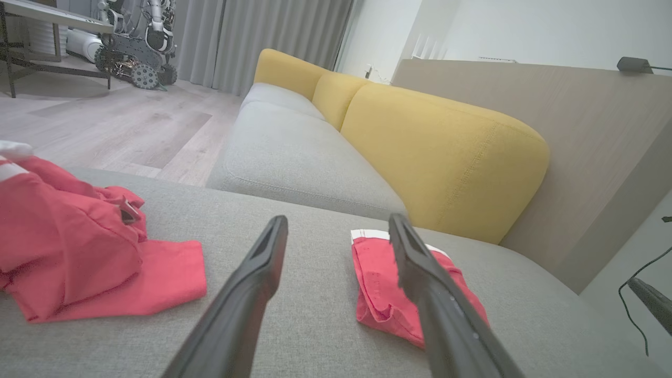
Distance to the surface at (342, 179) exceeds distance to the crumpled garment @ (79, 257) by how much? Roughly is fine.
555 millimeters
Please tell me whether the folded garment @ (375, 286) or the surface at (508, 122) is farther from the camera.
the surface at (508, 122)
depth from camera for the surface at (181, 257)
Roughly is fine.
257 millimeters
